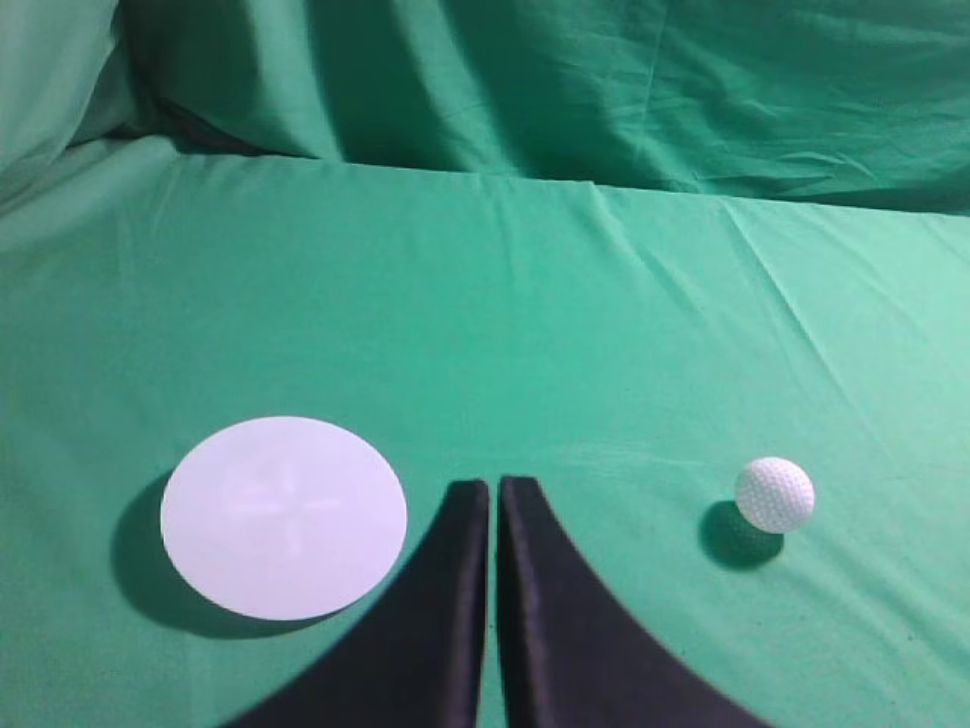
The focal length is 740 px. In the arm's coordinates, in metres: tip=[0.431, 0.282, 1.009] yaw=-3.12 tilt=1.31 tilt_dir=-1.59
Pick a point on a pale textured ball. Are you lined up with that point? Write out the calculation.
Pale textured ball: pixel (773, 492)
Where the gripper would land if lowered vertically: below the image
Error right in the image ≈ 0.171 m
Error up in the image ≈ 0.189 m
Image right, in the arm's axes = (cos(yaw), sin(yaw)) = (cos(-3.12), sin(-3.12)) = (-1.000, -0.022)
Image up, in the arm's axes = (-sin(yaw), cos(yaw)) = (0.022, -1.000)
Move = error right · image right + error up · image up = 0.171 · (-1.000, -0.022) + 0.189 · (0.022, -1.000) = (-0.167, -0.193) m
Target = tip + move = (0.431, 0.282) + (-0.167, -0.193) = (0.264, 0.089) m
Length of the move = √((-0.167)² + (-0.193)²) = 0.255 m
Lined up (within 0.02 m)? 0.255 ≥ 0.02, so no
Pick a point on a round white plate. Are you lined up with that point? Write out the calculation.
Round white plate: pixel (284, 511)
Where the gripper would land if lowered vertically: below the image
Error right in the image ≈ -0.076 m
Error up in the image ≈ 0.168 m
Image right, in the arm's axes = (cos(yaw), sin(yaw)) = (cos(-3.12), sin(-3.12)) = (-1.000, -0.022)
Image up, in the arm's axes = (-sin(yaw), cos(yaw)) = (0.022, -1.000)
Move = error right · image right + error up · image up = -0.076 · (-1.000, -0.022) + 0.168 · (0.022, -1.000) = (0.080, -0.166) m
Target = tip + move = (0.431, 0.282) + (0.080, -0.166) = (0.511, 0.116) m
Length of the move = √(0.080² + (-0.166)²) = 0.184 m
Lined up (within 0.02 m)? 0.184 ≥ 0.02, so no
